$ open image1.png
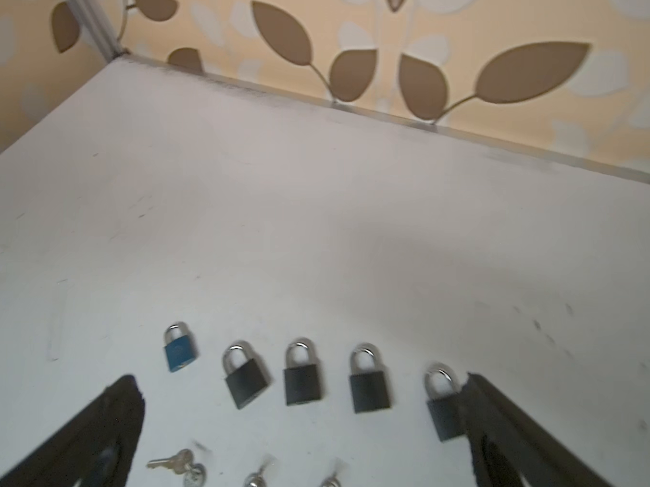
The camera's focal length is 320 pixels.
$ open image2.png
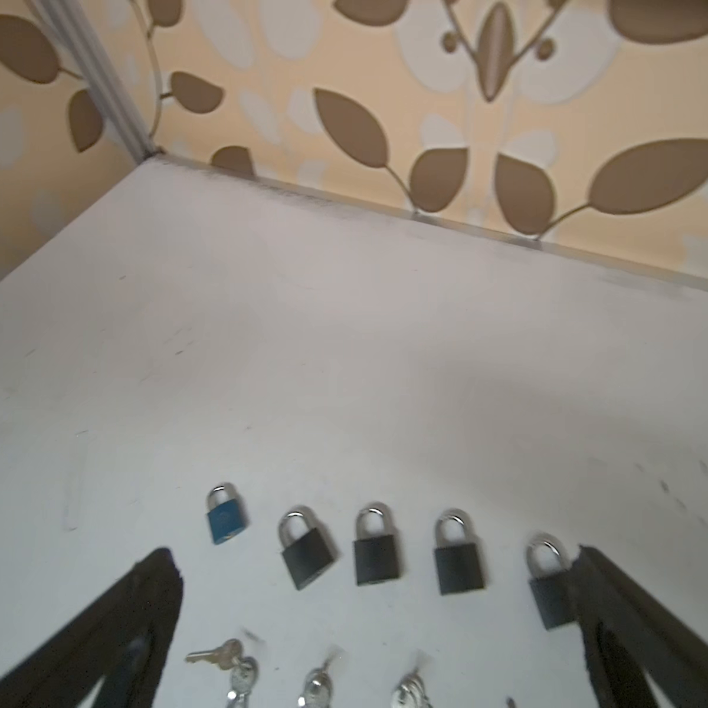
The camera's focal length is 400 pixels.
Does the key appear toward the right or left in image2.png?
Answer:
Left
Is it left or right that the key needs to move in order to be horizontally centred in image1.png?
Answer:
Right
